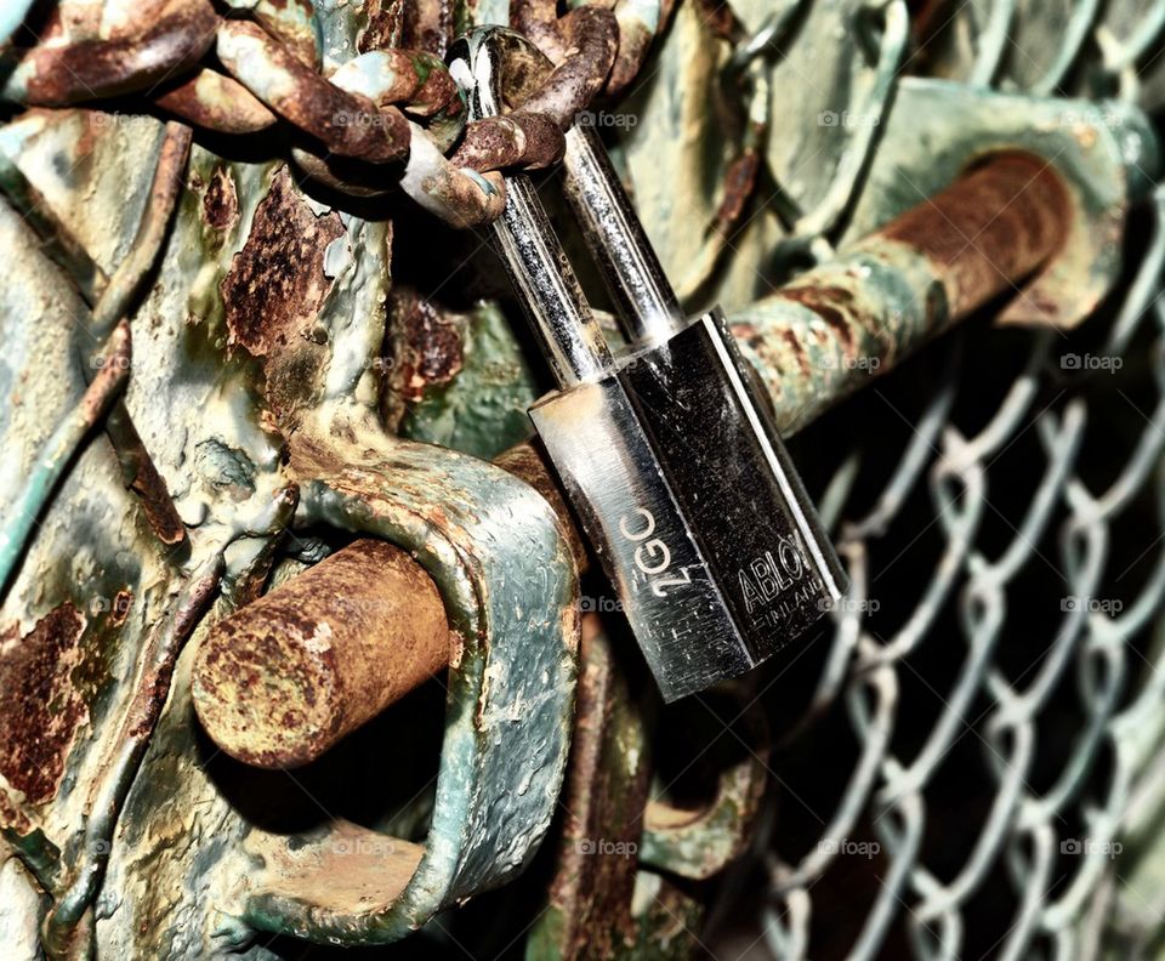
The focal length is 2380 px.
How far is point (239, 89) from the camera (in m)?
0.29
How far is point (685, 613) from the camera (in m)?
0.34
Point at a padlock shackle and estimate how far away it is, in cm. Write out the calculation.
Position in the image: (532, 221)
Opposite edges: (476, 29), (578, 381)
Size in pixels = √((578 - 476)² + (381 - 29)²) = 366 px
True size ≈ 5.1 cm
Distance from the camera = focal length · true size / size in pixels = 2380 · 5.1 / 366 = 33.2 cm
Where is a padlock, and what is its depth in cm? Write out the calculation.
Position in the image: (654, 425)
Opposite edges: (479, 32), (756, 663)
Size in pixels = √((756 - 479)² + (663 - 32)²) = 689 px
True size ≈ 9.7 cm
Distance from the camera = focal length · true size / size in pixels = 2380 · 9.7 / 689 = 33.5 cm
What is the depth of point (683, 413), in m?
0.34
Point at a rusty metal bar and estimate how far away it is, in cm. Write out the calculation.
Position in the image: (401, 609)
Opposite edges: (206, 724), (1062, 185)
Size in pixels = √((1062 - 206)² + (724 - 185)²) = 1012 px
True size ≈ 13.3 cm
Distance from the camera = focal length · true size / size in pixels = 2380 · 13.3 / 1012 = 31.3 cm
